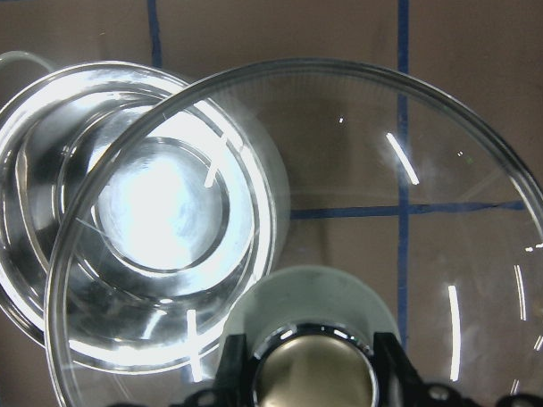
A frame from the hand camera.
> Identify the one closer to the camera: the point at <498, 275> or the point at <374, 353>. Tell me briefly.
The point at <374, 353> is closer to the camera.
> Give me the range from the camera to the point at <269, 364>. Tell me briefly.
It's roughly 13.5 cm from the lens.
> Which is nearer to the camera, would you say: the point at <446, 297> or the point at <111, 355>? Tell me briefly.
The point at <111, 355> is closer.
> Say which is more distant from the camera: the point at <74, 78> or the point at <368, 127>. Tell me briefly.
The more distant is the point at <368, 127>.
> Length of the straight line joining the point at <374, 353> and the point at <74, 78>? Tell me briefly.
That's roughly 27.5 cm.
